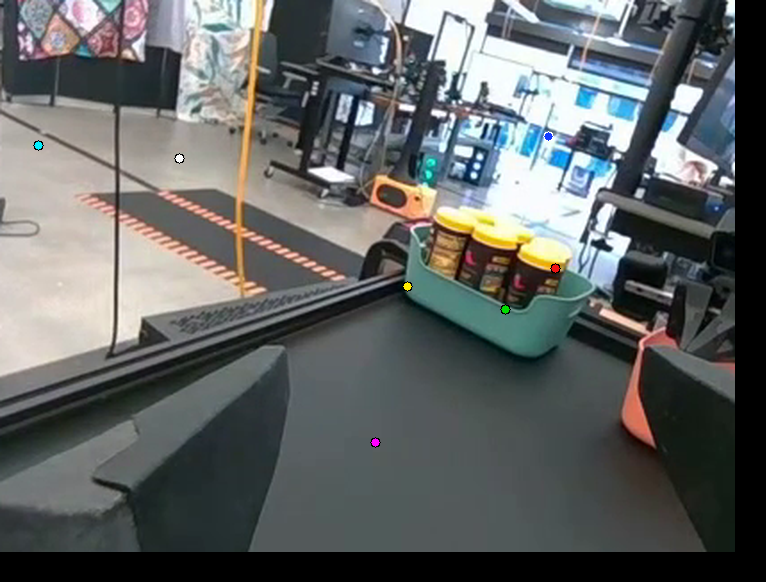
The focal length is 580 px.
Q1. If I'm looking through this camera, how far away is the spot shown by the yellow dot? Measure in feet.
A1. 2.2 ft

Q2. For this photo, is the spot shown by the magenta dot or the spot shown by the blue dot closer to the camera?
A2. The spot shown by the magenta dot

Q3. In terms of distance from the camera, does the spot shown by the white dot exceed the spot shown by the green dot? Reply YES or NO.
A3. YES

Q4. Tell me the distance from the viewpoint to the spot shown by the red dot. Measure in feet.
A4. 2.0 ft

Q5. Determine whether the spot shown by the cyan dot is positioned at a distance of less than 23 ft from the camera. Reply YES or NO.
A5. YES

